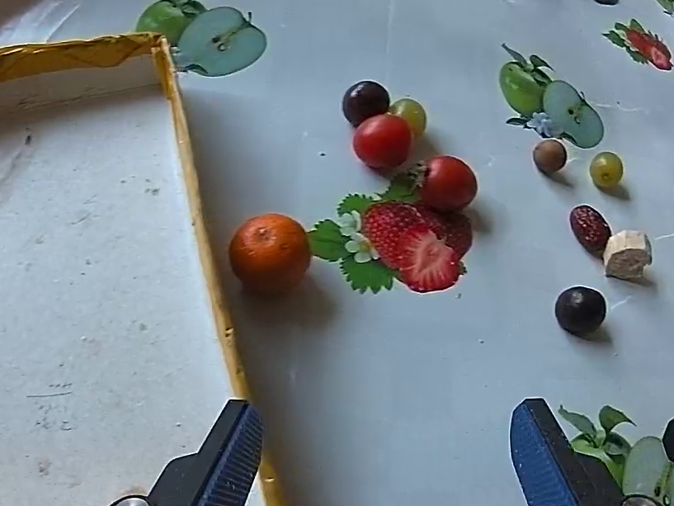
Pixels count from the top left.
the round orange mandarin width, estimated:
4 centimeters
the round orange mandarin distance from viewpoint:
21 centimeters
